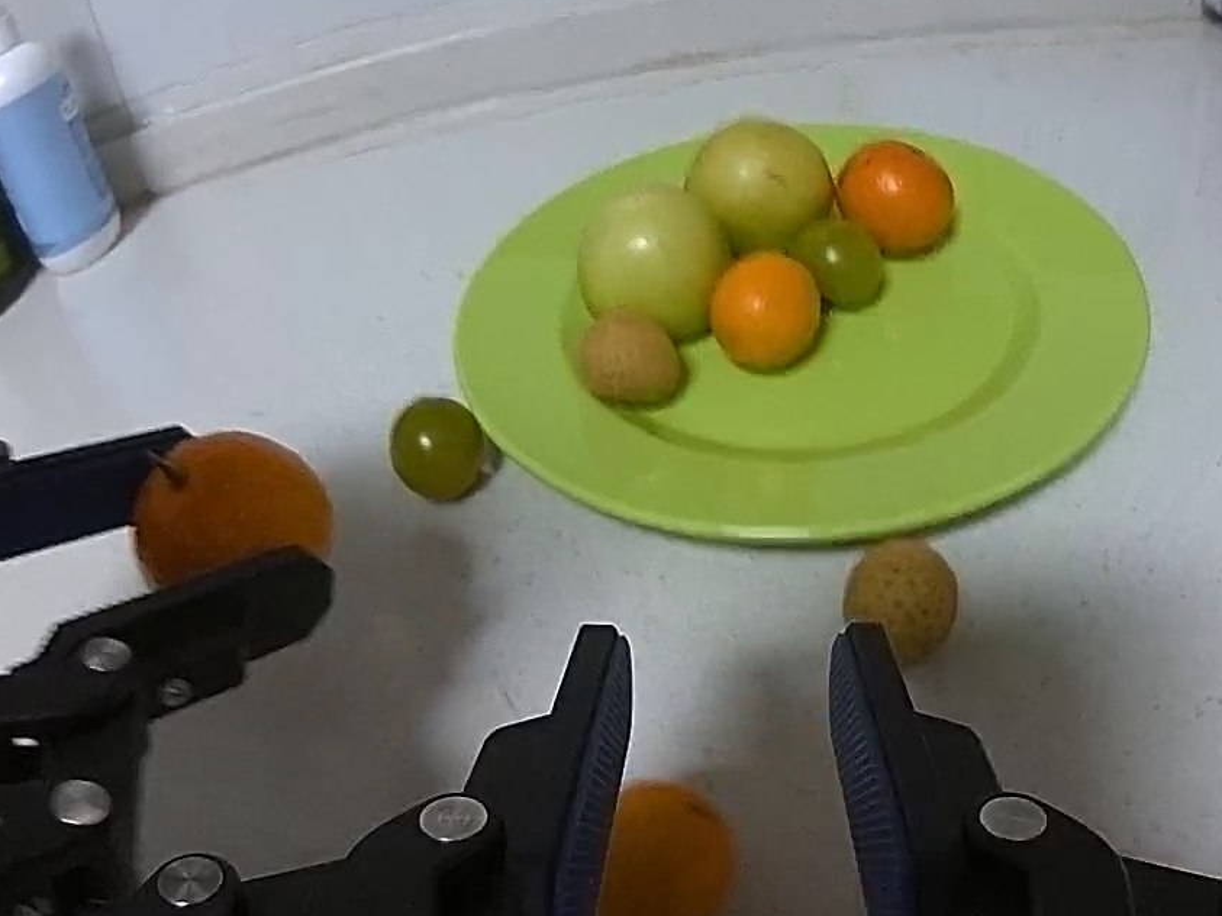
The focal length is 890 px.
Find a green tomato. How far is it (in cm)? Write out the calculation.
Position in the image: (438, 448)
Endpoints: (438, 397), (438, 500)
Size in the image = 500 − 397 = 103 px
Real size ≈ 2.8 cm
Depth = focal length × real size / size in the image = 890 × 2.8 / 103 = 24.2 cm
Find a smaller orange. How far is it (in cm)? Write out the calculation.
Position in the image: (898, 193)
Endpoints: (852, 153), (943, 236)
Size in the image = √((943 − 852)² + (236 − 153)²) = 123 px
Real size ≈ 4.1 cm
Depth = focal length × real size / size in the image = 890 × 4.1 / 123 = 29.7 cm
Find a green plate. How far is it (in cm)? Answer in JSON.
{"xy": [993, 357], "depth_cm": 25.8}
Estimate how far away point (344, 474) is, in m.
0.257
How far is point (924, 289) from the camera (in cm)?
28.9
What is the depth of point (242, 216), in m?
0.413
